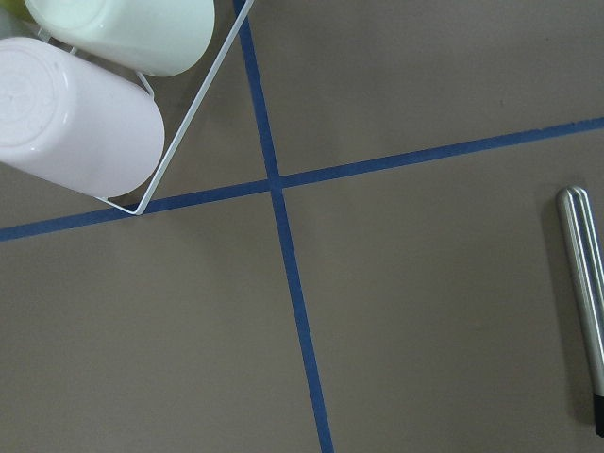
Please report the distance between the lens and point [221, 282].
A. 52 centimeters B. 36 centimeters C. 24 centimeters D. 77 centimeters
B
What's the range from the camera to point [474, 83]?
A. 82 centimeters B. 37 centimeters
B
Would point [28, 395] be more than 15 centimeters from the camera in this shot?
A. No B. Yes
B
